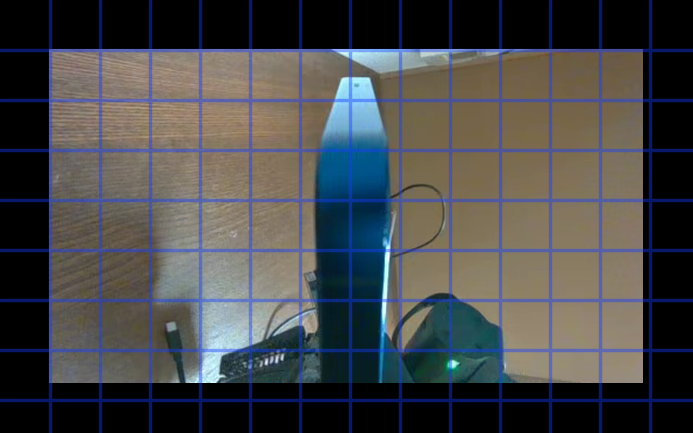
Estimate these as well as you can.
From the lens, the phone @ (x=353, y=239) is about 5.6cm away.
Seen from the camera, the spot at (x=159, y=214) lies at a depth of 32.4cm.
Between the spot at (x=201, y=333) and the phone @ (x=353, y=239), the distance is 35.2cm.
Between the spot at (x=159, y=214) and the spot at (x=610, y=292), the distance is 96.7cm.
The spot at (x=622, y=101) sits 79.1cm from the camera.
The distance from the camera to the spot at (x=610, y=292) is 86.7cm.
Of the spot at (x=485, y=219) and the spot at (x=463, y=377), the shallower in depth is the spot at (x=463, y=377).
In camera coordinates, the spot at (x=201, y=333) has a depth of 36.2cm.
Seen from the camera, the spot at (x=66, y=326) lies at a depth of 25.1cm.
